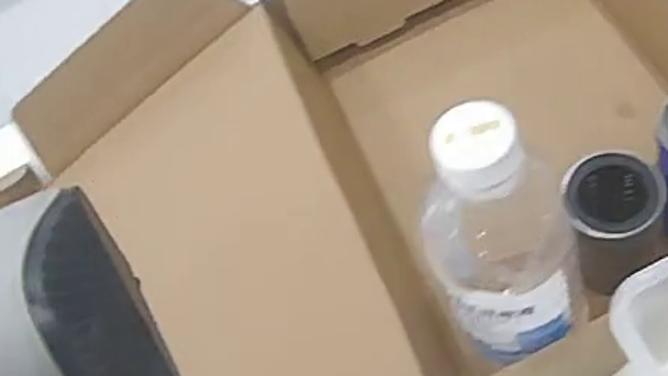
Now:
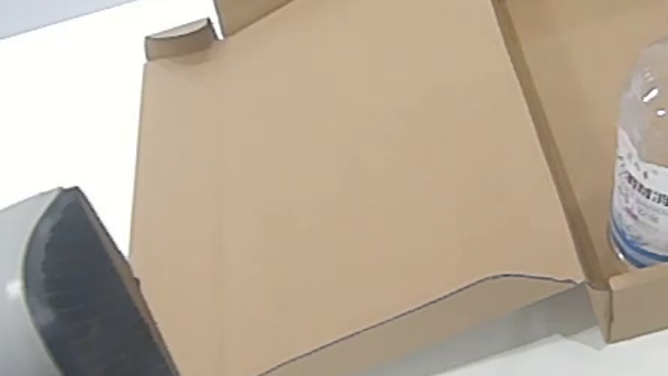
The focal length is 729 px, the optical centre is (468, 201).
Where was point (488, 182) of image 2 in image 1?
[326, 310]
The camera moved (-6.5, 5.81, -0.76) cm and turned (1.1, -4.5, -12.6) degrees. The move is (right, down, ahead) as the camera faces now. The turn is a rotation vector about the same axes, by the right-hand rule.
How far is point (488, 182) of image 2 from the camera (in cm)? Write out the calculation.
Same point in image 1: (326, 310)
Lens distortion: small
Corrected for the turn = (326, 310) rotated by (-1.1, 4.5, 12.6) degrees = (362, 296)
Disparity in x = 362 - 488 = -126 px
Pixels from centre = 362 - 468 = -106 px
Depth = (focal length * move right - pixels from centre * move ahead) / disparity = (729 * (-6.5) - (-106) * (-0.76)) / (-126) = (-4738.5 - 80.56) / (-126) = -4819.06 / (-126) = 38.2 cm
